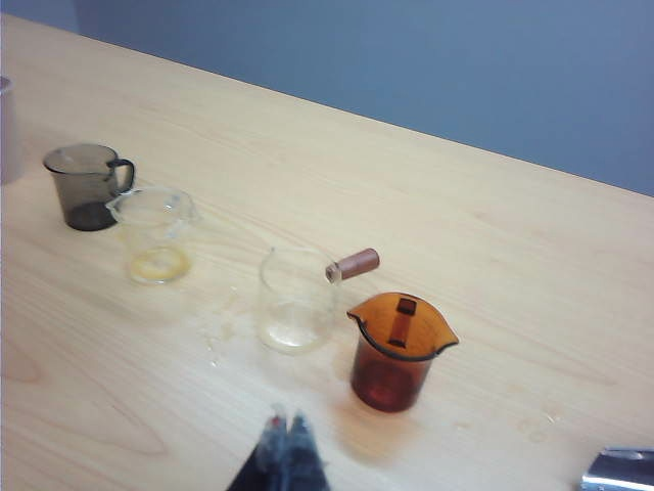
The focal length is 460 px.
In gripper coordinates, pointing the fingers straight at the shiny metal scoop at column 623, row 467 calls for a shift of 17.8 cm right and 17.3 cm down.
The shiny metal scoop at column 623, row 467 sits 27.0 cm from the gripper's fingertips.
